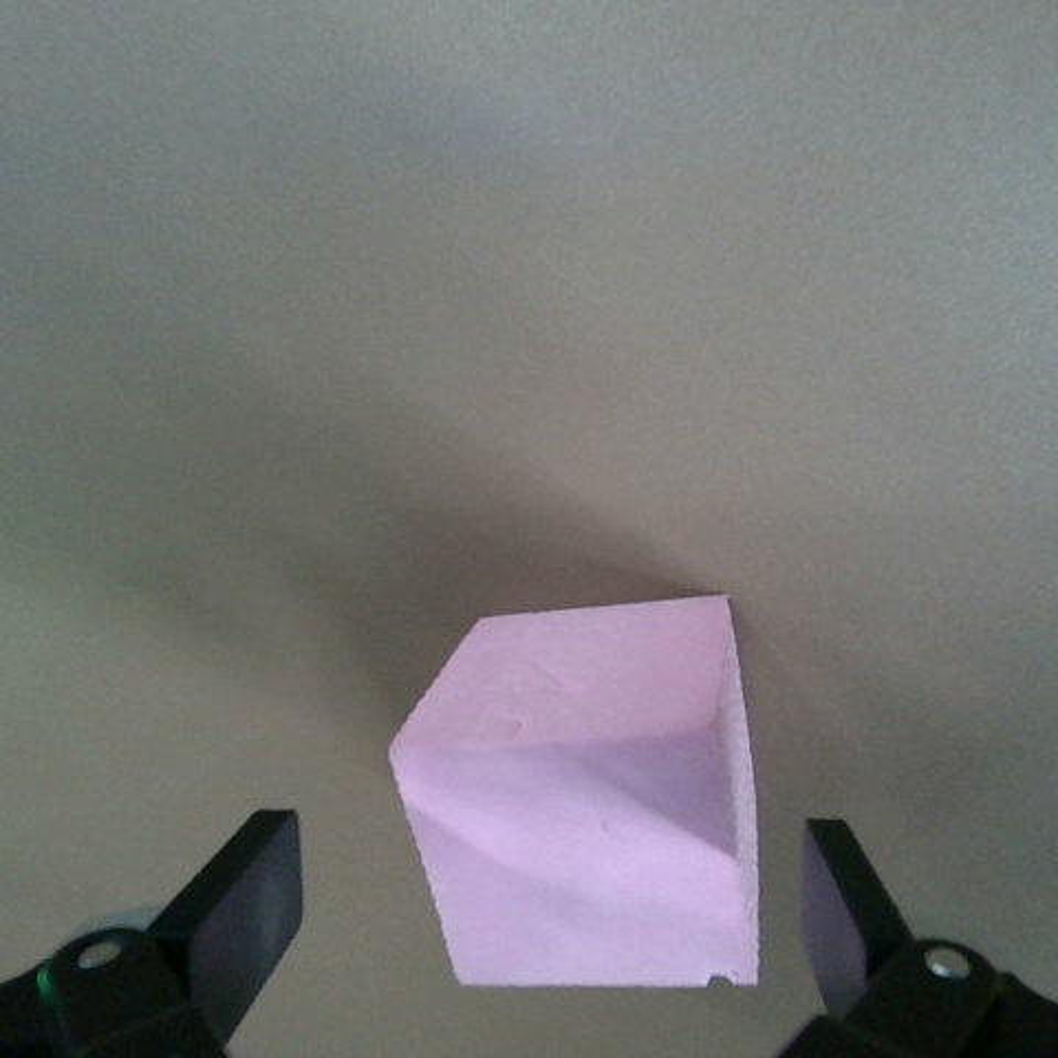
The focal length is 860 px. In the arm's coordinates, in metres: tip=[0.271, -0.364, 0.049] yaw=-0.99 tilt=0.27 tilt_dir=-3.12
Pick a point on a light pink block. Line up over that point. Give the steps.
Light pink block: pixel (571, 759)
Spot straight below the gripper: (552, 861)
Error right in the image ≈ 0.005 m
Error up in the image ≈ 0.023 m
Image right, in the arm's axes = (cos(yaw), sin(yaw)) = (cos(-0.99), sin(-0.99)) = (0.549, -0.836)
Image up, in the arm's axes = (-sin(yaw), cos(yaw)) = (0.836, 0.549)
Move = error right × image right + error up × image up = 0.005 × (0.549, -0.836) + 0.023 × (0.836, 0.549) = (0.022, 0.008) m
New position = tip + move = (0.271, -0.364) + (0.022, 0.008) = (0.293, -0.356) m
Distance to move = √(0.022² + 0.008²) = 0.023 m
Lined up before the move (within 0.02 m)? 0.023 ≥ 0.02, so no
